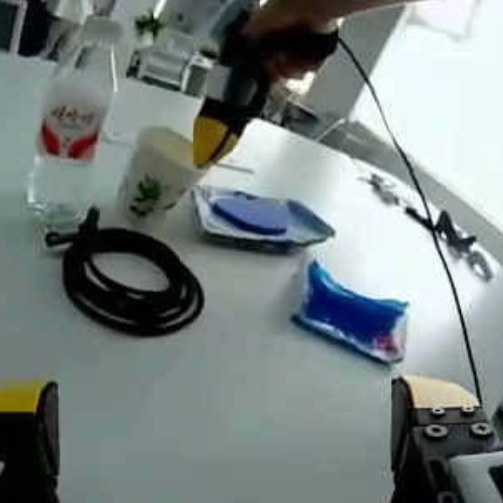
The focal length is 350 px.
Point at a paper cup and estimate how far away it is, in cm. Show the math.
Location: (159, 175)
Opposite edges: (128, 164), (186, 193)
Apparent size = sqrt((186 - 128)^2 + (193 - 164)^2) = 65 px
Physical size: about 6.1 cm
Depth = focal length * physical size / apparent size = 350 * 6.1 / 65 = 32.8 cm
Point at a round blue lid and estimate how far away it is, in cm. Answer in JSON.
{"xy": [267, 217], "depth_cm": 45.4}
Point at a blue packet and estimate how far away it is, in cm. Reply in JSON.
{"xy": [363, 323], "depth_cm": 33.3}
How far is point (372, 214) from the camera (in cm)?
81.2
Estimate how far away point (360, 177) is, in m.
1.203
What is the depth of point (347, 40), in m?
2.773
